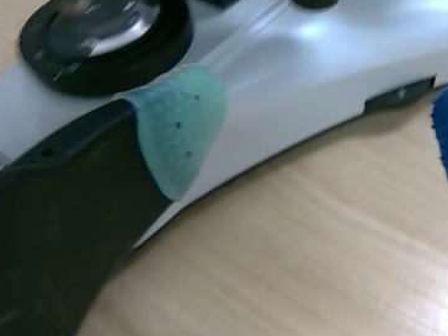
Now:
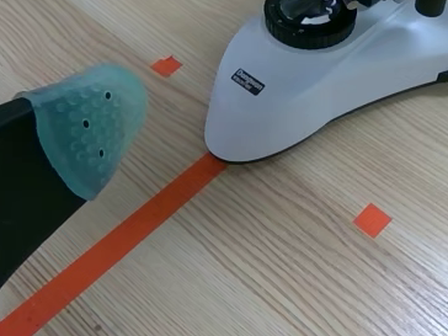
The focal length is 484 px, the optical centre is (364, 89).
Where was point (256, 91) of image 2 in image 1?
hidden
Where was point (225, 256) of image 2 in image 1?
out of view
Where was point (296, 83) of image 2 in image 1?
hidden
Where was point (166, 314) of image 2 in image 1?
out of view
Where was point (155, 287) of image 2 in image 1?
out of view
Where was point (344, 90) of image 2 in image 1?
hidden
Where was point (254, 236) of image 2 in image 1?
out of view
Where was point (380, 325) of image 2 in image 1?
out of view
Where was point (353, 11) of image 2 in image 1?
[189, 20]
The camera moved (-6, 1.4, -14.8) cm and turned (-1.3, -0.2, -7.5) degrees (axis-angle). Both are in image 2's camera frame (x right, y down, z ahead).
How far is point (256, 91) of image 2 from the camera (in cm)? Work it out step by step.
Match in image 1: hidden, so can't triangulate
Estimated depth ≈ 32.1 cm
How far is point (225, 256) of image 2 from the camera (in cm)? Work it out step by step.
Match in image 1: out of view, so can't triangulate
Estimated depth ≈ 30.3 cm
